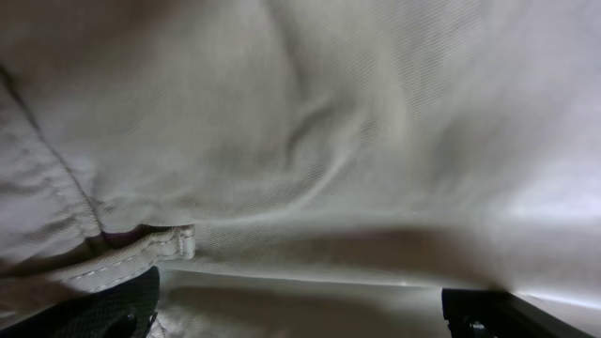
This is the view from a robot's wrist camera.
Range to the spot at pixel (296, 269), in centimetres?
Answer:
9.1 centimetres.
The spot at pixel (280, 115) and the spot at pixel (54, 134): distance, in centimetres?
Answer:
4.8 centimetres.
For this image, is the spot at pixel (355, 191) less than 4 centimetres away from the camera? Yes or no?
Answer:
No.
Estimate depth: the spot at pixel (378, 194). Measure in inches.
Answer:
3.1 inches.
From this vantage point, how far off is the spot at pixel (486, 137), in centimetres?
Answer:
7.3 centimetres.
